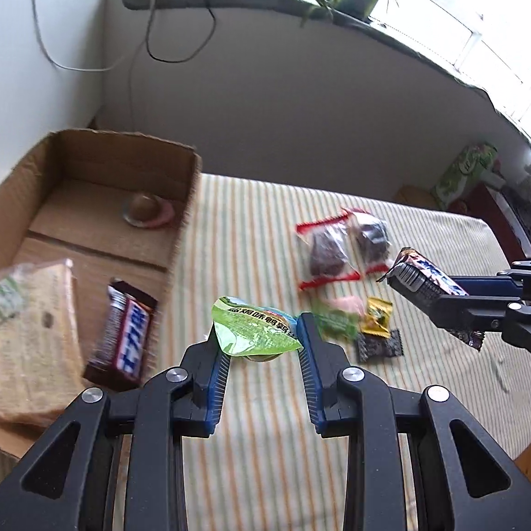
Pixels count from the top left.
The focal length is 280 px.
- the depth at the green foil lid seen at (x=252, y=330)? Reply in plain English.
- 0.096 m.
- which is nearer, the wrapped bread pack seen at (x=27, y=337) or the black packet seen at (x=378, y=345)
Reply in plain English.
- The wrapped bread pack sits closer.
- Give an estimate of the distance between the wrapped bread pack seen at (x=27, y=337) and the yellow candy seen at (x=378, y=317). Reply in plain English.
- 0.287 m
- What's the green foil lid seen at (x=252, y=330)'s width? Reply in plain English.
- Best guess: 0.032 m.
- Please tell me the depth of the small round snack seen at (x=145, y=210) as seen from the camera. Reply in plain English.
- Somewhere near 0.237 m.
- I want to know how far the striped tablecloth seen at (x=251, y=227) is from the camera. Reply in plain English.
- 0.281 m or so.
